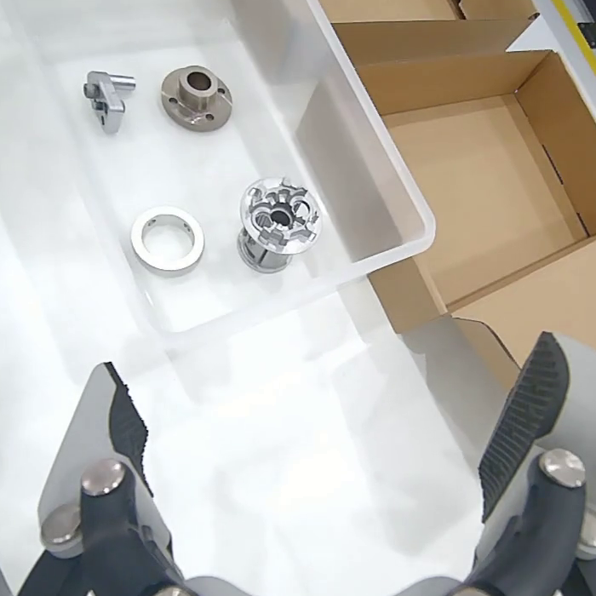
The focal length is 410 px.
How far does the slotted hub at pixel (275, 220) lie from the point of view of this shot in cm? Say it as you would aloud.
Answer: twenty-eight centimetres
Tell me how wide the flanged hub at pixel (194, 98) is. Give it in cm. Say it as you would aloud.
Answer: six centimetres
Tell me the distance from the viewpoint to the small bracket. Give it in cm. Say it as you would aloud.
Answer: twenty-nine centimetres
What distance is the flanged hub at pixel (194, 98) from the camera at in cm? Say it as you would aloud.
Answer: thirty-one centimetres
